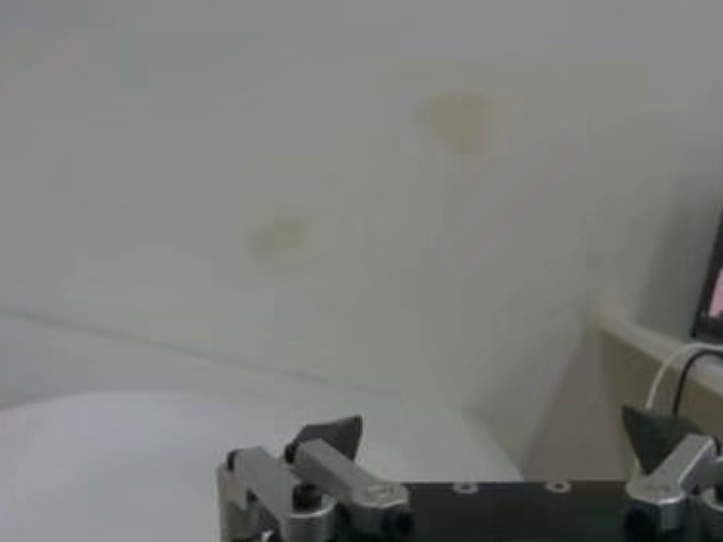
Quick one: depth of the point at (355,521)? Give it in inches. around 5.9 inches
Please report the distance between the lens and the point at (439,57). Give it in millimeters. around 701 millimeters
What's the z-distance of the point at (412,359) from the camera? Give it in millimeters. around 744 millimeters
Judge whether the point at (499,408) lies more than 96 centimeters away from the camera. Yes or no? no
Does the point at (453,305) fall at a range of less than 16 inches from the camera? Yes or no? no
